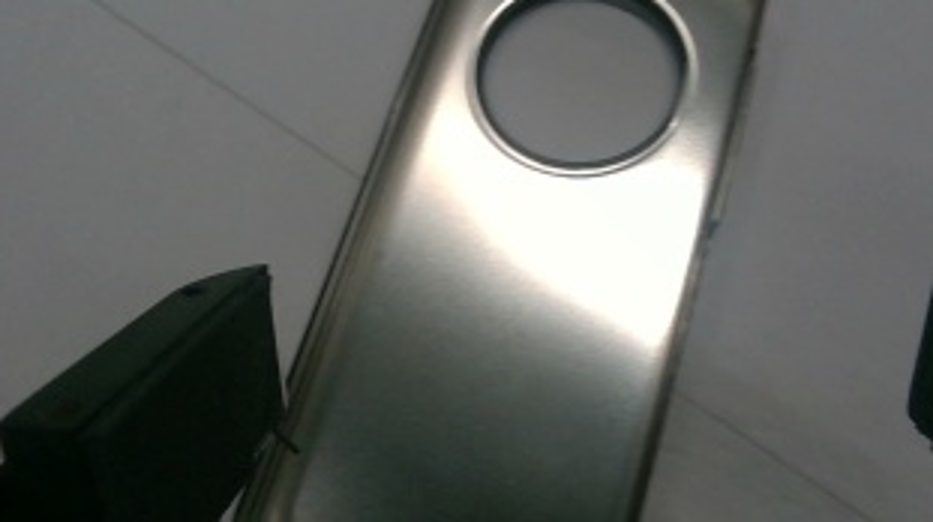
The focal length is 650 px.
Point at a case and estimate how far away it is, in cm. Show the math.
Position in the image: (529, 334)
Opposite edges: (345, 227), (684, 317)
Span in the image = √((684 - 345)² + (317 - 227)²) = 351 px
Actual span ≈ 8.3 cm
Distance = focal length · actual span / span in the image = 650 · 8.3 / 351 = 15.4 cm
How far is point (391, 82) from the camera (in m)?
0.172
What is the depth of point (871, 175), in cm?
15.3
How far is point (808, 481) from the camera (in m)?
0.136
